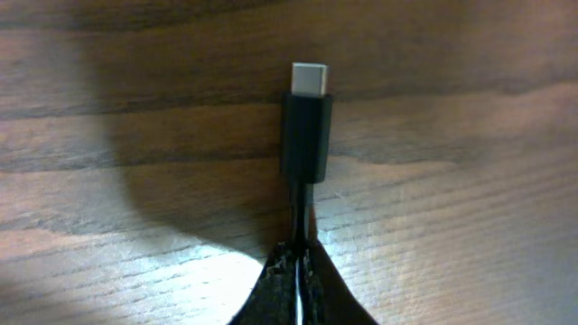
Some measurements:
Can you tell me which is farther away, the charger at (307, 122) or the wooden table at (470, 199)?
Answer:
Probably the wooden table.
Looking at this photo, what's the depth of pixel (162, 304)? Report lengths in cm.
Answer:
9.9 centimetres, roughly.
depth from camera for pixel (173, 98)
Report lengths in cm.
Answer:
Roughly 7.3 centimetres from the viewpoint.
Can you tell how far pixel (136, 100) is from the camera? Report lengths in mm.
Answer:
I'd say 72 millimetres.
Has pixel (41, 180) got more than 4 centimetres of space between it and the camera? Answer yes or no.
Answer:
yes
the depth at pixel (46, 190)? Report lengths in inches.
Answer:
Approximately 3.0 inches.
